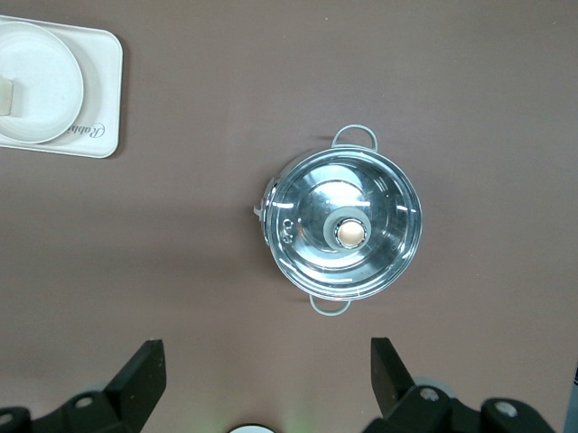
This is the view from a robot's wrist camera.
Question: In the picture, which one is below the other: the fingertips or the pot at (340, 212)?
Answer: The fingertips appear below the pot at (340, 212) in the picture.

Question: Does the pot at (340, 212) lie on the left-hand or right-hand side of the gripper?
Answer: I'd say right.

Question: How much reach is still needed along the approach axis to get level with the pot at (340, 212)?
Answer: About 13.6 inches along the axis.

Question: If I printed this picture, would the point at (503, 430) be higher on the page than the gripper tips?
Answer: No.

